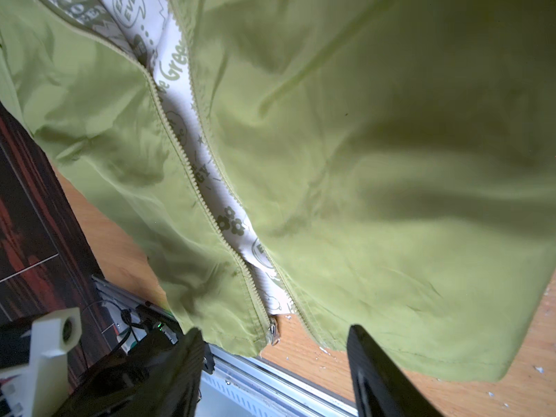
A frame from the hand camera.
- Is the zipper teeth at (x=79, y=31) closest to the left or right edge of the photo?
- left
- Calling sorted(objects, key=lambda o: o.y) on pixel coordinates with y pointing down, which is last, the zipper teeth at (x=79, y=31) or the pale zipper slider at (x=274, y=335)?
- the pale zipper slider
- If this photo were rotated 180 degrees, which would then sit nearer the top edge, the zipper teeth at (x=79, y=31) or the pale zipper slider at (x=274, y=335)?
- the pale zipper slider
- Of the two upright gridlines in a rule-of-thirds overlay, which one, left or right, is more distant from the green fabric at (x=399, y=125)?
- left
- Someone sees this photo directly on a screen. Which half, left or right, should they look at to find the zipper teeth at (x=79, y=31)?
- left
